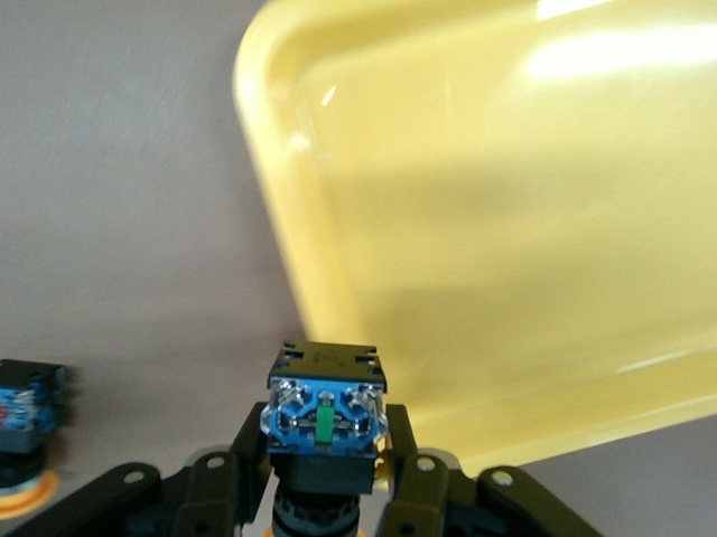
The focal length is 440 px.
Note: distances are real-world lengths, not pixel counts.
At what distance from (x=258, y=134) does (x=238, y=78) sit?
2.4 cm

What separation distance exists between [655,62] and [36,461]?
39.8 centimetres

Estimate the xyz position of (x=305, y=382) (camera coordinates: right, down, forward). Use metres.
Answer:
(-0.017, 0.034, 0.131)

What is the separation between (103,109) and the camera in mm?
210

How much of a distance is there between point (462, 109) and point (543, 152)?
5.1 cm

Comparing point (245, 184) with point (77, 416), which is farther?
point (77, 416)

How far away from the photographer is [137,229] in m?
0.228

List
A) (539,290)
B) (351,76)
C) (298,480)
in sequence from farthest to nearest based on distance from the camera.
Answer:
(539,290), (351,76), (298,480)

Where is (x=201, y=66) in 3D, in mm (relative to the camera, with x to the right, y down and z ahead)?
(-77, -98, 207)

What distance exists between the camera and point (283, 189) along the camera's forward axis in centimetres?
19.8

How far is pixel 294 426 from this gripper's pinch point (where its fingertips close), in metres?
0.038

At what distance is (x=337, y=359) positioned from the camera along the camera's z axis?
0.149 m

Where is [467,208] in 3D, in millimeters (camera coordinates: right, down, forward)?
(58, -34, 236)

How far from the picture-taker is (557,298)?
255mm

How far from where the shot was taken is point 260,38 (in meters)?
0.180

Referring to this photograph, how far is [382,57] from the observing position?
0.212 metres

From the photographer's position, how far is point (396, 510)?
9.2 cm

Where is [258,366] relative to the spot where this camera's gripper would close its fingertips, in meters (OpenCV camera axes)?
(-0.050, -0.003, 0.091)

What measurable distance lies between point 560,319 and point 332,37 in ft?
0.657

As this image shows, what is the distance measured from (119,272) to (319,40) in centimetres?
15.9

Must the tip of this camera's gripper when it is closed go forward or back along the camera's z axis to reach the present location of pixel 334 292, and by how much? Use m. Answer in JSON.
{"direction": "forward", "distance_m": 0.057}

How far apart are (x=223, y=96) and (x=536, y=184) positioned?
0.169m

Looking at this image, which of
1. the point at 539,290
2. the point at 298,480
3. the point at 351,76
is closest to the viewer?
the point at 298,480

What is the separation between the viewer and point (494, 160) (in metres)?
0.229

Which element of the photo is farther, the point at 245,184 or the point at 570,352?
the point at 570,352

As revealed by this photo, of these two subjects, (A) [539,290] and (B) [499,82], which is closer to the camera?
(B) [499,82]

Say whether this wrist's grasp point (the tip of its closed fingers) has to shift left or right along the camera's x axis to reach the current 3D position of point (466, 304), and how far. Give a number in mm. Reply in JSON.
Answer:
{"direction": "right", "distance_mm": 72}
